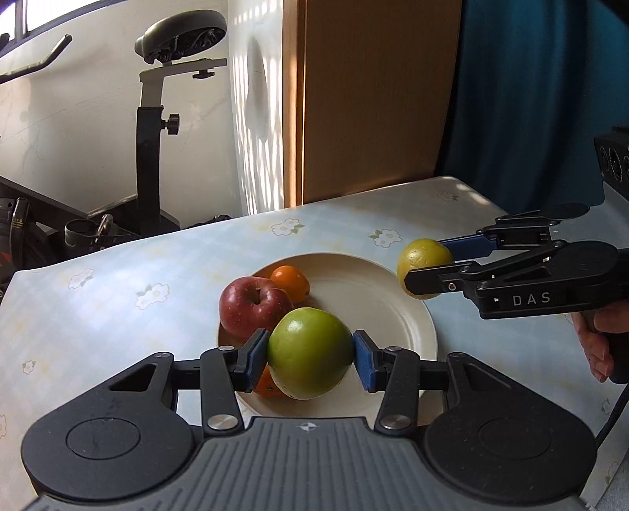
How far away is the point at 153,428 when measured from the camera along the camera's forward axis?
0.053 m

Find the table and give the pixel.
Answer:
[118, 299]

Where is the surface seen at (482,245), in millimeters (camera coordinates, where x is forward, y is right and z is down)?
(200, 134, -16)

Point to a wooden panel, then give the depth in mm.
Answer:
[377,98], 407 mm

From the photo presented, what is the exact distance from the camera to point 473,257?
0.208 meters

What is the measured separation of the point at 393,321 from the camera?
277 mm

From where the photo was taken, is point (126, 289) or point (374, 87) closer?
point (126, 289)

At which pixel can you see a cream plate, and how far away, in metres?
(377, 299), 0.297 metres

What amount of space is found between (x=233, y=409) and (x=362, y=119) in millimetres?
460

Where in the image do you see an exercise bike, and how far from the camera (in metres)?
(153,157), 0.598 metres

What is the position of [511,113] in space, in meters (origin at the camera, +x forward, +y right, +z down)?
(0.408, 0.389, -0.295)

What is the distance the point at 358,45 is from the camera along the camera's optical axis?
13.05 inches

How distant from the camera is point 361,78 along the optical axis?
14.70 inches

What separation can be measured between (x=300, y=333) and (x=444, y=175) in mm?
597

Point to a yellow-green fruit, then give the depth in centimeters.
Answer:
[423,261], 19.8 centimeters

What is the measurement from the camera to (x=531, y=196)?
1.481 ft

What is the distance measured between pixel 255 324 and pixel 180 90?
0.869m

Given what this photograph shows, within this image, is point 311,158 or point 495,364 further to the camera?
point 311,158

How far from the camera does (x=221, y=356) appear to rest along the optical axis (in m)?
0.097

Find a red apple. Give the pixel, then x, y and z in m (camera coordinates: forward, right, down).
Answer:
[252, 307], at (0.223, -0.044, 0.032)

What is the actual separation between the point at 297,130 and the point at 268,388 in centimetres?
35.3

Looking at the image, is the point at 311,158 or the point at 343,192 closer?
the point at 311,158

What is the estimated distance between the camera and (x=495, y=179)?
0.519 m
